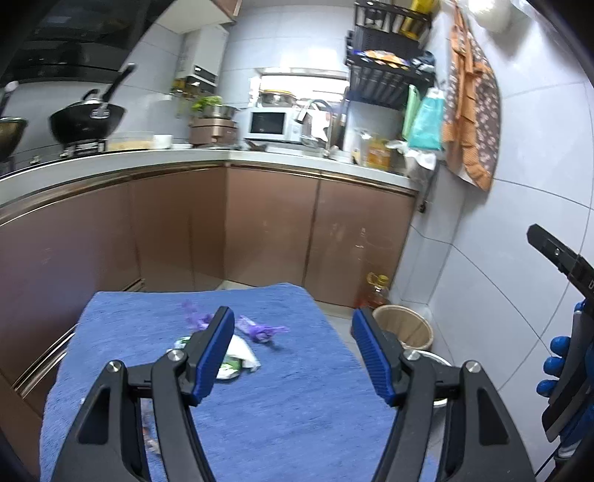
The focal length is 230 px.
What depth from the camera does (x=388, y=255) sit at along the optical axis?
104.6cm

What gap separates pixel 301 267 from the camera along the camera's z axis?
3.835ft

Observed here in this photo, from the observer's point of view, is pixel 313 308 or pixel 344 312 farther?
pixel 344 312

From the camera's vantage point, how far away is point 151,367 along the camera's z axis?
0.067 m

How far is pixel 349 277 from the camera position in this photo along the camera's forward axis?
1132 mm

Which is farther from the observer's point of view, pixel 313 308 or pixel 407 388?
pixel 313 308

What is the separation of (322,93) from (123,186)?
155.5cm

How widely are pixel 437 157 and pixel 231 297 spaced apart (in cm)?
78.8

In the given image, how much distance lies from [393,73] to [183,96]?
1.303 m

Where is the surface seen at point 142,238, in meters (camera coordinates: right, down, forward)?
(-0.472, -0.035, 0.601)

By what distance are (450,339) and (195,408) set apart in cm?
82.1

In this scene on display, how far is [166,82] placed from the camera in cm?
97.8

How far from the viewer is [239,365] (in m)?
0.342

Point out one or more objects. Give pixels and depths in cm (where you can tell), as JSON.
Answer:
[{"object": "tiled wall", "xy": [520, 223]}, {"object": "purple wrapper", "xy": [260, 330], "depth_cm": 41.6}, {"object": "blue cloth-covered table", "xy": [297, 393], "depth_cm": 32.3}, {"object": "microwave", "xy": [271, 126], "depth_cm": 142.4}, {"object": "oil bottle", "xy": [377, 286], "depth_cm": 99.9}]

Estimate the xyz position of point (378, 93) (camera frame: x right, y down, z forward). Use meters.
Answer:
(0.509, -0.933, 1.065)

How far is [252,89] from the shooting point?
1.372 m

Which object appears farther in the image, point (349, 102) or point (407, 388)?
point (349, 102)

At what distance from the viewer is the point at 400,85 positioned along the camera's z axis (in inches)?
32.81
